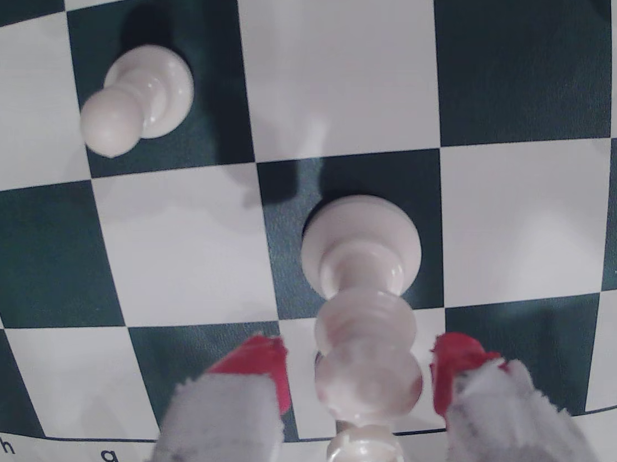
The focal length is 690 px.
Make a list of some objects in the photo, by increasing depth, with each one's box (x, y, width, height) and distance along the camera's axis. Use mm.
white chess piece: [315, 287, 107, 138]; 98 mm
white chess piece: [80, 45, 114, 113]; 119 mm
white chess pawn: [301, 195, 121, 231]; 129 mm

